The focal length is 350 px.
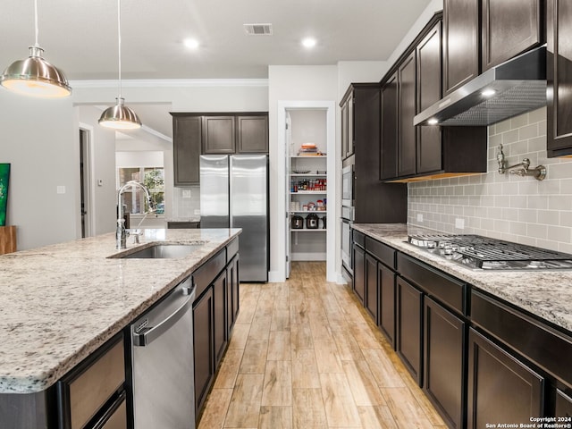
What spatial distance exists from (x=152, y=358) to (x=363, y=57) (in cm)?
448

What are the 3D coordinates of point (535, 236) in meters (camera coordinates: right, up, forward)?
(1.39, -0.12, 1.94)

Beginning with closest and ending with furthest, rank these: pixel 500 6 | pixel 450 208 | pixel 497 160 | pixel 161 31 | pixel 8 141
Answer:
pixel 500 6
pixel 497 160
pixel 450 208
pixel 161 31
pixel 8 141

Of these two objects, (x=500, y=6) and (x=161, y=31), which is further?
(x=161, y=31)

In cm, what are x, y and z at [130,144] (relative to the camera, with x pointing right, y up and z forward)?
(-469, 212, 1055)

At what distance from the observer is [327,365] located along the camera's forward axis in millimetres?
2408

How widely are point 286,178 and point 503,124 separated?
3.00 metres

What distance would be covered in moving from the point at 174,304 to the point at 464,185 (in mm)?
2367

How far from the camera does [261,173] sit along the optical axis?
4707 mm

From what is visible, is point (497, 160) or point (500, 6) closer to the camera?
point (500, 6)

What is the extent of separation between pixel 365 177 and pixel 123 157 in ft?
30.3

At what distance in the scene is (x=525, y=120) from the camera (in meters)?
2.03

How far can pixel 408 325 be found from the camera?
6.93 feet

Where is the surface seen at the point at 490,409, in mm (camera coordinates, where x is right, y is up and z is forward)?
(735, -703, 1255)

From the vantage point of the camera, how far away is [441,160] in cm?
242

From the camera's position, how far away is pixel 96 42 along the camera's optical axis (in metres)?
4.06

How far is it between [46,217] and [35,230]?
0.86 feet

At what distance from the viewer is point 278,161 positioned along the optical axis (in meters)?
4.85

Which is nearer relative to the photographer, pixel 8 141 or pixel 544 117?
pixel 544 117

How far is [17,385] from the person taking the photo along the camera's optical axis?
61 cm

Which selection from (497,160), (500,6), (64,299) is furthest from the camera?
(497,160)

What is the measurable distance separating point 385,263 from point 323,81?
314cm

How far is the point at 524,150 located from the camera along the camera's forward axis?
6.66 ft
